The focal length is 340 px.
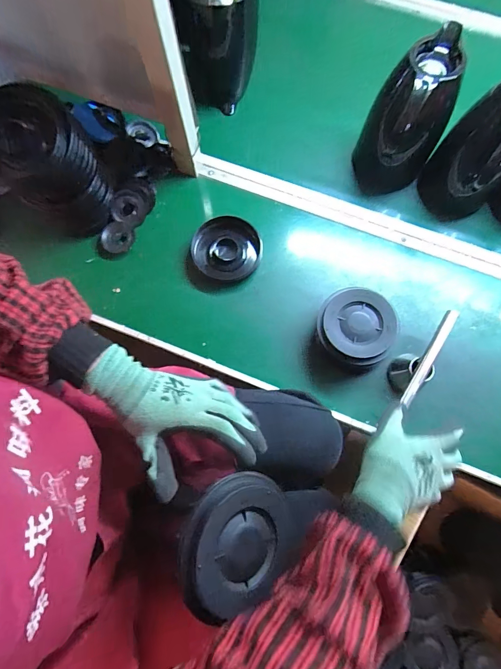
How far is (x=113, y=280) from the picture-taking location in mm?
607

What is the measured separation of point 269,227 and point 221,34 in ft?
1.084

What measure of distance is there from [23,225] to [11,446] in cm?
46.7

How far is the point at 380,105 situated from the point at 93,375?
1.911 ft

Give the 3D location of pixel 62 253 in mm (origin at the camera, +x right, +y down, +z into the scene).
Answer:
(-342, -146, 621)

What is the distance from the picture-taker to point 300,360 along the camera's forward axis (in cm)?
57.0

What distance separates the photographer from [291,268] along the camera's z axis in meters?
0.608

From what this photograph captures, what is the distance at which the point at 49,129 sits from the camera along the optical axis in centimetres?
46.4

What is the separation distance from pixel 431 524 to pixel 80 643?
0.797 meters

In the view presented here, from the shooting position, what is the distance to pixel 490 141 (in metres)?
0.490

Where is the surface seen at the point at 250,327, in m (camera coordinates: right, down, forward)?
(0.000, -0.013, 0.587)

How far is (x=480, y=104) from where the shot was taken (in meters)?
0.501

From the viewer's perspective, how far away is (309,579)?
0.895 ft

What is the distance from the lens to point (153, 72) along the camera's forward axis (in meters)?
0.553

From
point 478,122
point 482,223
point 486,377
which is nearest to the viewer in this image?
point 478,122

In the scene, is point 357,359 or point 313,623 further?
point 357,359

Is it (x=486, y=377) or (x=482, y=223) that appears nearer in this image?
(x=486, y=377)

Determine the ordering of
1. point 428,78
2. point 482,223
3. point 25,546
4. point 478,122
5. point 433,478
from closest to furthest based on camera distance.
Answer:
point 25,546 < point 433,478 < point 428,78 < point 478,122 < point 482,223

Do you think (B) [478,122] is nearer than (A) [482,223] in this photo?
Yes

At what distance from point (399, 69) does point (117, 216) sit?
497 mm

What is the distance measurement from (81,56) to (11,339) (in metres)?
0.530

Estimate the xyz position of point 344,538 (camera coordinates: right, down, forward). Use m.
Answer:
(0.077, 0.167, 0.281)

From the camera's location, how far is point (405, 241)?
2.003 feet
